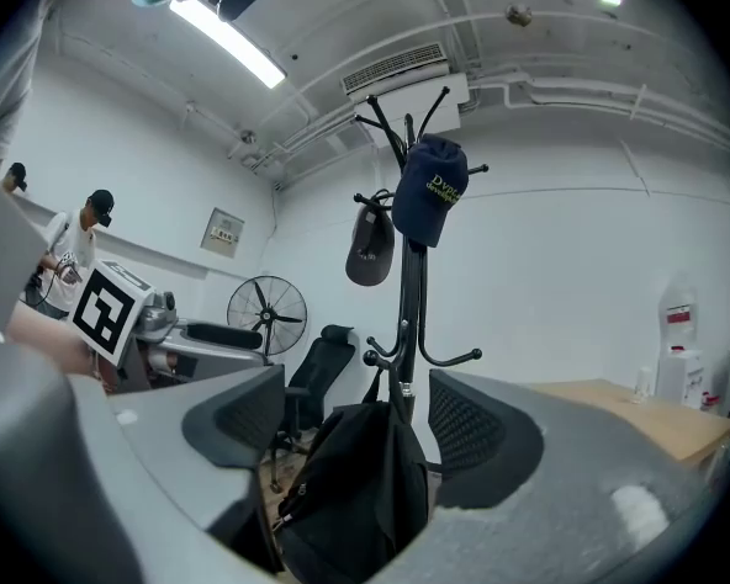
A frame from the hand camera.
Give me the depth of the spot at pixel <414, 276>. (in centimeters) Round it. roughly 35 cm
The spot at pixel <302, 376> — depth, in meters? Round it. roughly 1.38 m
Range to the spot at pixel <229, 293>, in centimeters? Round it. roughly 199 cm
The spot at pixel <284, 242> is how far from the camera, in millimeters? roughly 2214 mm
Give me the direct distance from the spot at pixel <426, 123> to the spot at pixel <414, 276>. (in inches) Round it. roughly 17 in
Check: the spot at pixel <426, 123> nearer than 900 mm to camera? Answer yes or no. yes
